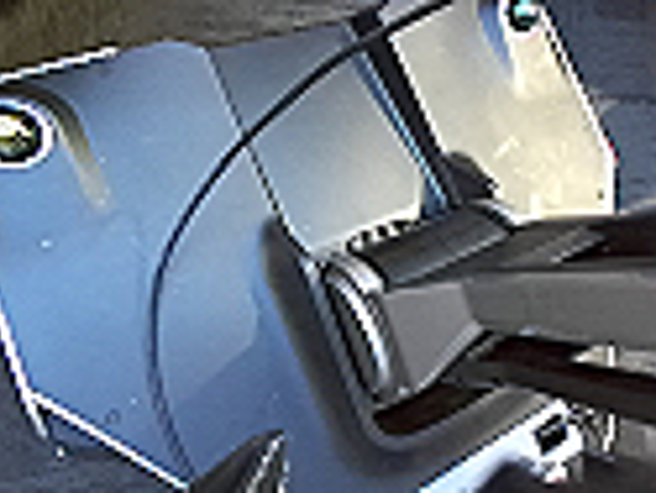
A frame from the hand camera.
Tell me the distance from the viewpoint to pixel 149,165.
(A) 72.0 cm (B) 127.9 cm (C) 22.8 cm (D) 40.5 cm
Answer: D
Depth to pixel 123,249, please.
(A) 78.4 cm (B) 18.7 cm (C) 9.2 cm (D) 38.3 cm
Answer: D
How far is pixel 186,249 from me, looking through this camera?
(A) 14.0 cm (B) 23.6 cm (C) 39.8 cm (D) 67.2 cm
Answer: C
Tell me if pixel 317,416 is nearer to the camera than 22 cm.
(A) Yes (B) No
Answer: B
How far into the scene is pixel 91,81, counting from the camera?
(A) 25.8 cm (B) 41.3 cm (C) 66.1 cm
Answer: B
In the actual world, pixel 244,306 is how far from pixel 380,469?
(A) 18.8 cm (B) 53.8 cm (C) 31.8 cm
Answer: A
